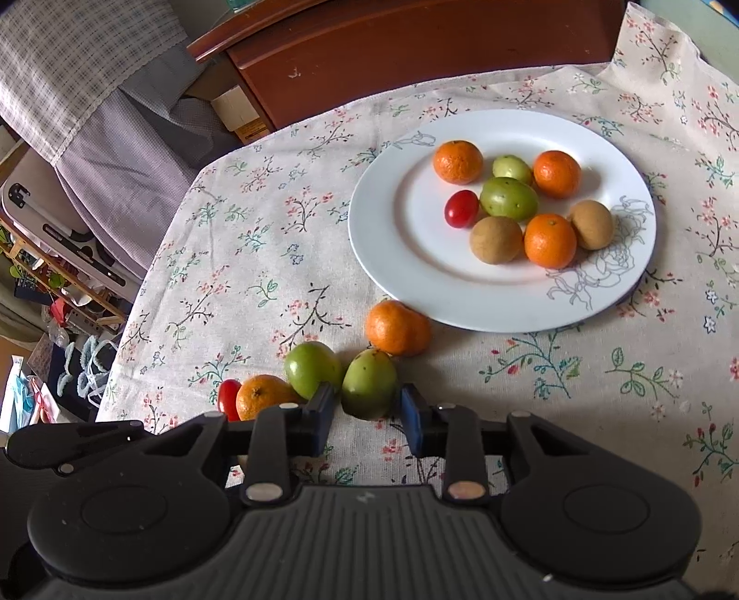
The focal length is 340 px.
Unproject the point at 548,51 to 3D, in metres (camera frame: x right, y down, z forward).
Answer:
(0.188, -0.265, 0.238)

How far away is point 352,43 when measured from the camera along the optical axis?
0.27 metres

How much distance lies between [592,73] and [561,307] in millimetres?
292

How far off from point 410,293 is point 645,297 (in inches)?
5.27

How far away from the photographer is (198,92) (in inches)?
18.28

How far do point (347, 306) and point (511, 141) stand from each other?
0.587 ft

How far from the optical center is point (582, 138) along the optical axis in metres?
0.20

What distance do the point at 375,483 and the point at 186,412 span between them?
0.15m

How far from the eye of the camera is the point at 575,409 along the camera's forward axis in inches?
5.28

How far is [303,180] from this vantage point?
309 mm

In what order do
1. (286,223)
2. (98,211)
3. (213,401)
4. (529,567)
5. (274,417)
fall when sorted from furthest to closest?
(98,211) → (286,223) → (213,401) → (274,417) → (529,567)

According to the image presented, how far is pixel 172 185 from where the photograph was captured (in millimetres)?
512

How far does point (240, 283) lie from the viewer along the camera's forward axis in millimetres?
266

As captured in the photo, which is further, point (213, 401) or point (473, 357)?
point (213, 401)

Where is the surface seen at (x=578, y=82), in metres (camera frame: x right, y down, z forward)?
(0.210, -0.224, 0.233)

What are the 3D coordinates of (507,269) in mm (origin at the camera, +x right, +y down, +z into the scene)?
(78, -22, 176)

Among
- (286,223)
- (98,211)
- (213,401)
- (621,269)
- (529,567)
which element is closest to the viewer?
(529,567)

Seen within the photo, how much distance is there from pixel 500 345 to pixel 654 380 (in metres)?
0.09

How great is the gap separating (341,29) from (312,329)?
29.5 centimetres

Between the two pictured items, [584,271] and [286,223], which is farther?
[286,223]

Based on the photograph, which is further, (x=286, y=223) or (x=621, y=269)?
(x=286, y=223)

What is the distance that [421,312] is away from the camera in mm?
170

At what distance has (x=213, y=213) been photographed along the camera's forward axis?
0.34m
